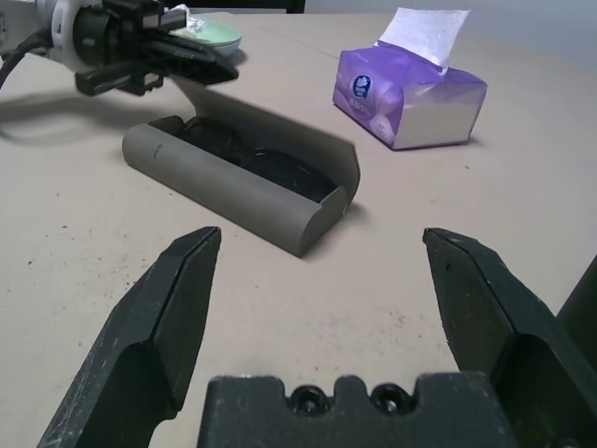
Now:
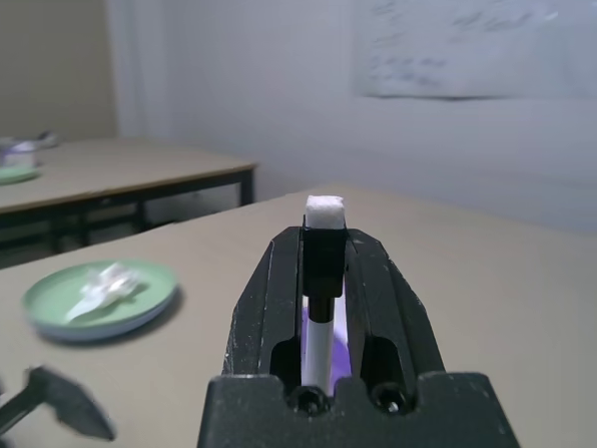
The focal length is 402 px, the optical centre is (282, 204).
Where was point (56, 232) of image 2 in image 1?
hidden
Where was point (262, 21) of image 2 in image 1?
out of view
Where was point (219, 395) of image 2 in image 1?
on the gripper
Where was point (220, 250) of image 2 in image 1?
[278, 35]
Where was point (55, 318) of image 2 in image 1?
hidden
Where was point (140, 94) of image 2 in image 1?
out of view
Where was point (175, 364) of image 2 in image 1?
[245, 88]
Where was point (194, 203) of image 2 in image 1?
hidden
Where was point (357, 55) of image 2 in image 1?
out of view
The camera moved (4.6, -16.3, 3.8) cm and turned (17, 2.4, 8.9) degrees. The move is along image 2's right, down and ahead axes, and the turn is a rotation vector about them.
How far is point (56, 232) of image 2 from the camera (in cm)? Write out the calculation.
Same point in image 1: hidden, so can't triangulate
Depth by eye ≈ 202.1 cm
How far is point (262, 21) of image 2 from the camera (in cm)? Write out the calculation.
Same point in image 1: out of view, so can't triangulate
Depth by eye ≈ 194.1 cm
